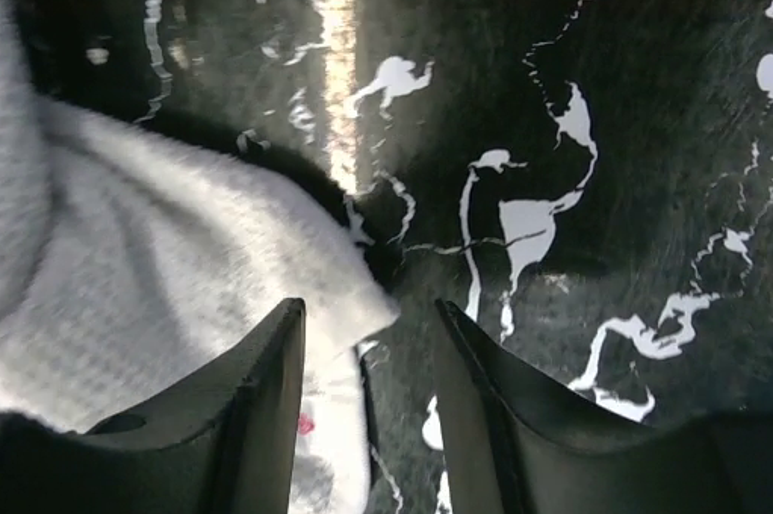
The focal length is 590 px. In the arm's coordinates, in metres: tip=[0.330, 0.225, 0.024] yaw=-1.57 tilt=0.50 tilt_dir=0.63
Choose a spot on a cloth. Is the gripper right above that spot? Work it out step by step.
Cloth: pixel (76, 257)
Going straight down, the gripper lands at: (376, 298)
Error right in the picture: about -0.069 m
Error up in the picture: about 0.015 m
Picture right, in the arm's axes = (cos(yaw), sin(yaw)) = (cos(-1.57), sin(-1.57)) = (0.001, -1.000)
Picture up, in the arm's axes = (-sin(yaw), cos(yaw)) = (1.000, 0.001)
Move = error right * picture right + error up * picture up = -0.069 * (0.001, -1.000) + 0.015 * (1.000, 0.001) = (0.015, 0.069) m
New position = tip + move = (0.330, 0.225) + (0.015, 0.069) = (0.345, 0.294) m
Distance to move = sqrt(0.015^2 + 0.069^2) = 0.071 m
Lined up (within 0.02 m)? 0.071 >= 0.02, so no
